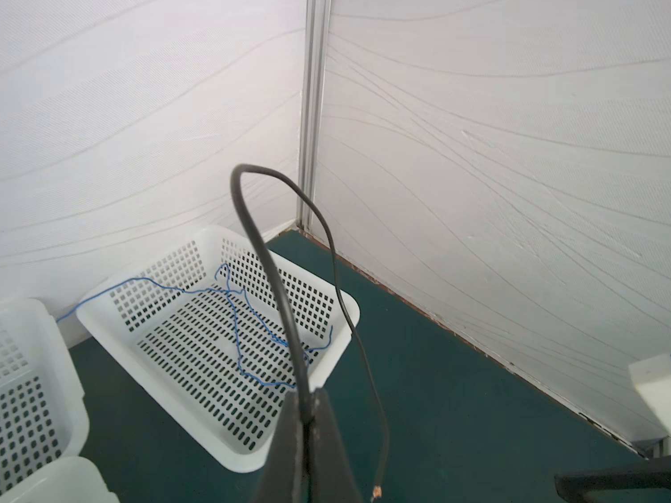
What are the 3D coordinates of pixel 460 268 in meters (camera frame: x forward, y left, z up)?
(0.591, -0.229, -0.028)

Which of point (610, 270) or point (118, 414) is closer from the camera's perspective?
point (118, 414)

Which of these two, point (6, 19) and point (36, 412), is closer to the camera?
point (6, 19)

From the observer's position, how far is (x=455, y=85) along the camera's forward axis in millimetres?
473

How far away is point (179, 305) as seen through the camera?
0.528 meters

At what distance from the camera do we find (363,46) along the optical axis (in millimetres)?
538

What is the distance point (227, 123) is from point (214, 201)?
14.3 centimetres

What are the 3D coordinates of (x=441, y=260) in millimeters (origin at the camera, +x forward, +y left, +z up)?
(610, -201, -15)

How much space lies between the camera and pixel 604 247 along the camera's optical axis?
0.444 meters

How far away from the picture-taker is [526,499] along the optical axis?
405 mm

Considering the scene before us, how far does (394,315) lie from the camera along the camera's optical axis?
0.595m

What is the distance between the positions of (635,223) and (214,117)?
1.998 feet

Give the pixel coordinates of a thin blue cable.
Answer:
(235, 336)

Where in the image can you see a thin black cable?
(283,308)

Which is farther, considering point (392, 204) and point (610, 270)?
point (392, 204)

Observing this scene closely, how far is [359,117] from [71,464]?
2.063ft

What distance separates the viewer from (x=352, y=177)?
2.191 ft

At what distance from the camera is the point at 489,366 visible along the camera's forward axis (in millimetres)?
538

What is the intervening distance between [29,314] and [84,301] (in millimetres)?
73
